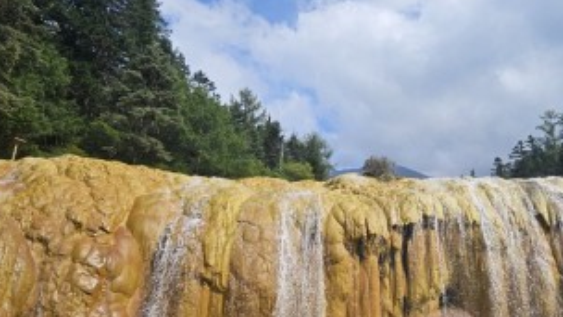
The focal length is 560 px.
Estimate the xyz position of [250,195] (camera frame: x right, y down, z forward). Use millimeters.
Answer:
(-756, 1028, 15485)

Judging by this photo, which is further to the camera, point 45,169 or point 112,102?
point 112,102

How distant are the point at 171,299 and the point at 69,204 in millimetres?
3438

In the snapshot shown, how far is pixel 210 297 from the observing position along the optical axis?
1319 cm

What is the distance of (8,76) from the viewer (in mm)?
30581

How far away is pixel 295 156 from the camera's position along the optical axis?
75530 millimetres

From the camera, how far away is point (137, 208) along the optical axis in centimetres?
1491

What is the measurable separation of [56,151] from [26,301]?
20835 millimetres

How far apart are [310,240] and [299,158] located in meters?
60.7

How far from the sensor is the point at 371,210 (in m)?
14.7

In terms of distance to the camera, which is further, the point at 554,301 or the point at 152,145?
the point at 152,145

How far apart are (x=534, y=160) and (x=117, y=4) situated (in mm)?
55788

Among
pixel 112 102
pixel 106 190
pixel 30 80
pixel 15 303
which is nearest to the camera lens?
pixel 15 303

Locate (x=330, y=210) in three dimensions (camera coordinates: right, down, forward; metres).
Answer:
(1.34, 1.39, 14.79)

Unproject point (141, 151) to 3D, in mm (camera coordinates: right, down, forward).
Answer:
(-7889, -340, 34623)

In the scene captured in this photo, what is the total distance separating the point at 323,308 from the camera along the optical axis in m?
13.2

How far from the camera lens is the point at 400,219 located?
47.9 feet

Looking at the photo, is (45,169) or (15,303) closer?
(15,303)

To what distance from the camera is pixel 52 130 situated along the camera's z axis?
106ft

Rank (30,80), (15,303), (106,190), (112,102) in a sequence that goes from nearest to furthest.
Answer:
(15,303) < (106,190) < (30,80) < (112,102)

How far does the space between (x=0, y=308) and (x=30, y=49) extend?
2377 centimetres

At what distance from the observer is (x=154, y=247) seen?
14.0 meters

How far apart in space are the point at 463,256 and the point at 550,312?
2.57 meters
